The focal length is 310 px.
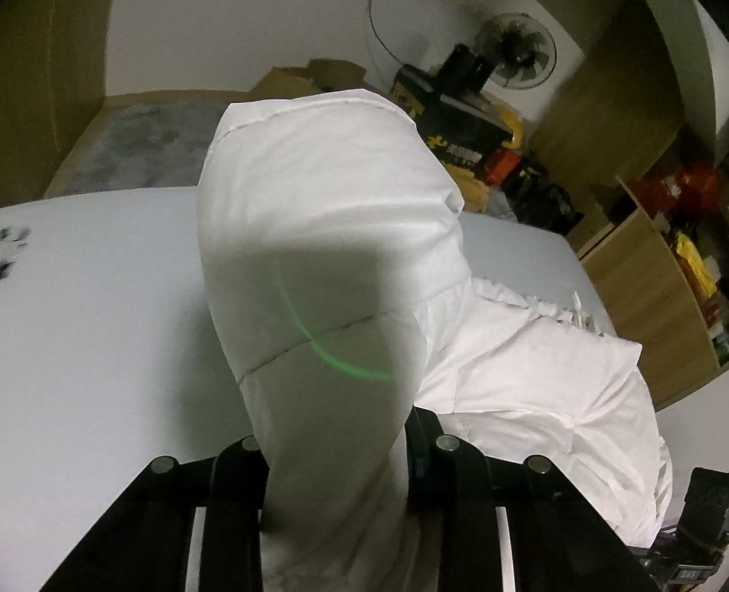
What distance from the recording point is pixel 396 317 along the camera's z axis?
97mm

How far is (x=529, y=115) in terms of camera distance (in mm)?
1806

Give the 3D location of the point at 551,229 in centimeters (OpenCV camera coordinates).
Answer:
(116.2, -42.0, 162.5)

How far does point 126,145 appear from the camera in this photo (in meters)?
0.787

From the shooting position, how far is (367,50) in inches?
46.65

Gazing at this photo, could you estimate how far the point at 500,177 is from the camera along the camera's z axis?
174.4 cm

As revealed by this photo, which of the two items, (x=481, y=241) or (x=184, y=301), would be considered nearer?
(x=184, y=301)

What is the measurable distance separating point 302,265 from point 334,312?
1.9cm

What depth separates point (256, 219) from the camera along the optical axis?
105 millimetres

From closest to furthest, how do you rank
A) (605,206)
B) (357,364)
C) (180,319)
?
(357,364) < (180,319) < (605,206)

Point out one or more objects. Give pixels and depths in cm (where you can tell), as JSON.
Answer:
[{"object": "bench", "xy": [81, 319]}, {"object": "white puffer jacket", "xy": [326, 219], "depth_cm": 10.1}]

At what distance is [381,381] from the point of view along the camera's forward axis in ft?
0.288

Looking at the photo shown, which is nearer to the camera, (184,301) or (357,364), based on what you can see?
(357,364)

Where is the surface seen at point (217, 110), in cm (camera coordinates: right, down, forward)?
(-64.6, -84.5, 109.2)

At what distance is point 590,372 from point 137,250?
464 millimetres

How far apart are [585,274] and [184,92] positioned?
5.764 ft

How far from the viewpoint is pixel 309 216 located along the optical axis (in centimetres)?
10.1

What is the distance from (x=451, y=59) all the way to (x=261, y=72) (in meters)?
0.907
